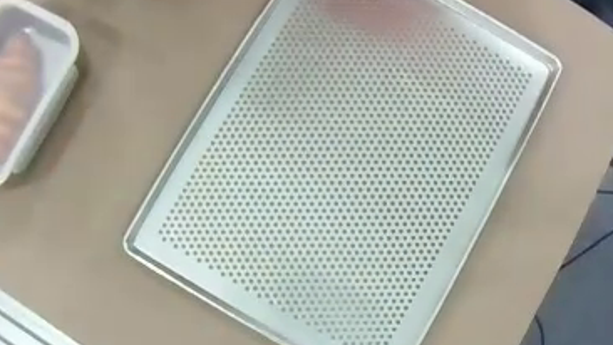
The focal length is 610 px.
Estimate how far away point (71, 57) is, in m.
0.55
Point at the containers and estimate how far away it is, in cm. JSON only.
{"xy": [4, 91], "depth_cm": 57.4}
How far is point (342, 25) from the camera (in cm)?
62.4
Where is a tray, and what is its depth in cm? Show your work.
Location: (345, 158)
Edge pixels: (215, 84), (479, 234)
Size in the image = sqrt((479 - 215)^2 + (234 - 84)^2) = 304 px
Real size: about 31.1 cm
Distance = focal length * real size / size in the image = 610 * 31.1 / 304 = 62.4 cm
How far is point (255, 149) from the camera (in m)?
0.61
